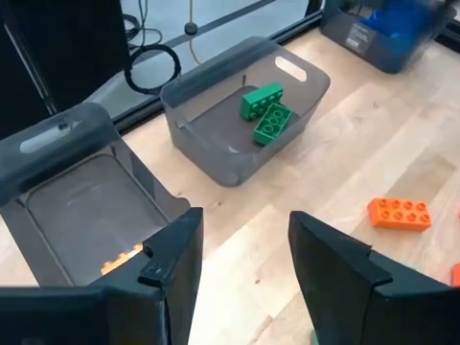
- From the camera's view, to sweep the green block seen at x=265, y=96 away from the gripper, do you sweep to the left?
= no
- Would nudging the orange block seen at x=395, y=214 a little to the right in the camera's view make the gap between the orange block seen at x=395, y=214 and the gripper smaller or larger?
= larger
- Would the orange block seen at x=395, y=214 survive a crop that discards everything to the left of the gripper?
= yes
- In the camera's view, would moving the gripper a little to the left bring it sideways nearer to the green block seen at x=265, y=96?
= no
